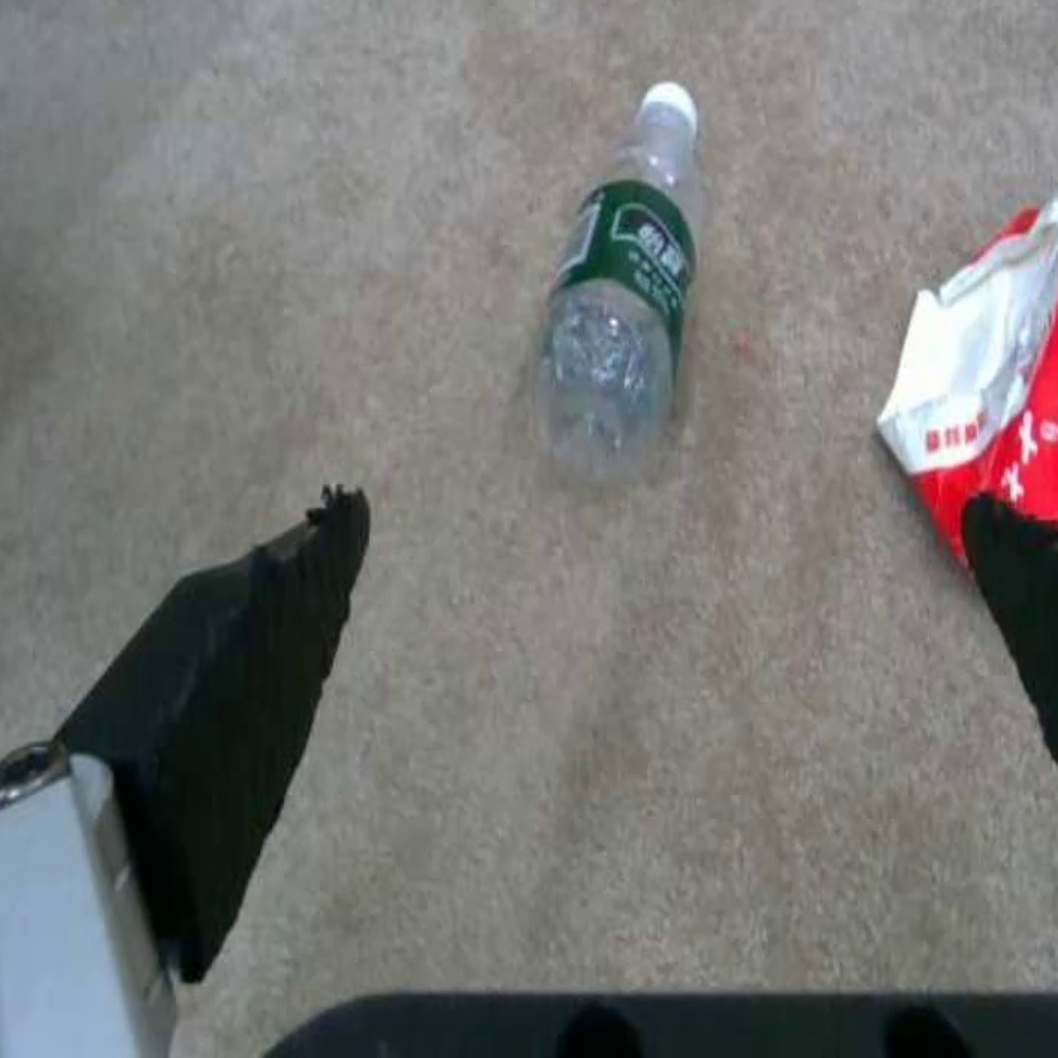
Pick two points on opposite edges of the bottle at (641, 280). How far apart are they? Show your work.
Real size ≈ 5.6 cm
Edges: (558, 269), (690, 287)
Size in pixels = √((690 - 558)² + (287 - 269)²) = 133 px
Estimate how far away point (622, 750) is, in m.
0.271
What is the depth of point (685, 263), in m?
0.307
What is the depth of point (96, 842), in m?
0.062
